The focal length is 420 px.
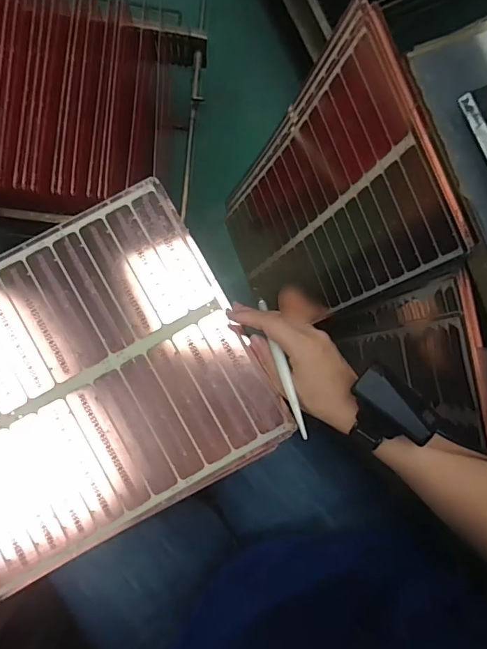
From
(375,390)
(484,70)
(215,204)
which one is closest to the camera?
(375,390)

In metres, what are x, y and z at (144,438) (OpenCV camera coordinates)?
(-0.104, 0.121, 0.436)

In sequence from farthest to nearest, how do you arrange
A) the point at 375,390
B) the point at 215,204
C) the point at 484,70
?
the point at 215,204 > the point at 484,70 > the point at 375,390

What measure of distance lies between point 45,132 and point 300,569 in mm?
694

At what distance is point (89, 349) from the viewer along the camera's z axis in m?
0.439

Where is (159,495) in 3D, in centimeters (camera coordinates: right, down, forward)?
(-8.7, 17.7, 42.7)

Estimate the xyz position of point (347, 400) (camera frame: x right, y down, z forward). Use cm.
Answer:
(9.1, 6.7, 37.4)

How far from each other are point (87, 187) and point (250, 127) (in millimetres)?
545

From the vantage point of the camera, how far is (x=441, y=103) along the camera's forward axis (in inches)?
20.21

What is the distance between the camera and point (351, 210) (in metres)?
0.660

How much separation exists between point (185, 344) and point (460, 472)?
0.274m

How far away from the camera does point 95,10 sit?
27.29 inches

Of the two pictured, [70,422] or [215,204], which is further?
[215,204]

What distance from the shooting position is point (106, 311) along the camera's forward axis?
0.445m

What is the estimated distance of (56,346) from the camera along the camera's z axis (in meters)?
0.437

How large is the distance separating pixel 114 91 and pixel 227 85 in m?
0.456

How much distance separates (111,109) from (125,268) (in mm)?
367

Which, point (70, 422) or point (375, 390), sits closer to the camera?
point (375, 390)

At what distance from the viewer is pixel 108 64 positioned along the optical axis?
2.237 feet

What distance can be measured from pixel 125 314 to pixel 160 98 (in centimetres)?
41.6

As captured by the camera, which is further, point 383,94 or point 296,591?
point 383,94

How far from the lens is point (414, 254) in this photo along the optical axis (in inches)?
22.77

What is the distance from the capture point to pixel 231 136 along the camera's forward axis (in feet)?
3.465
